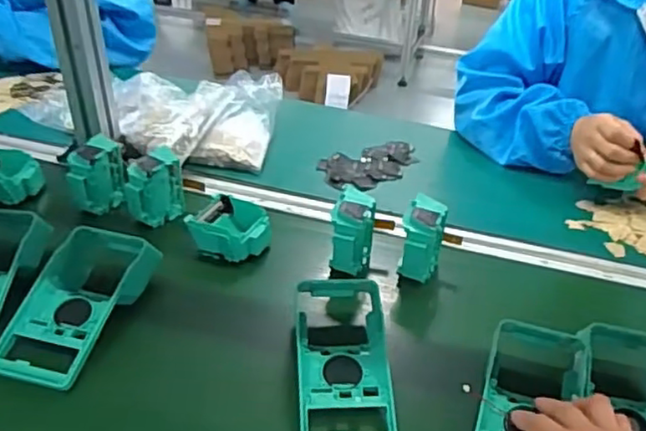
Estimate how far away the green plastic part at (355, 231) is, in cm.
70.0
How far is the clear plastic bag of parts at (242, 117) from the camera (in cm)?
90.3
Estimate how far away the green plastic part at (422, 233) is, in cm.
70.1
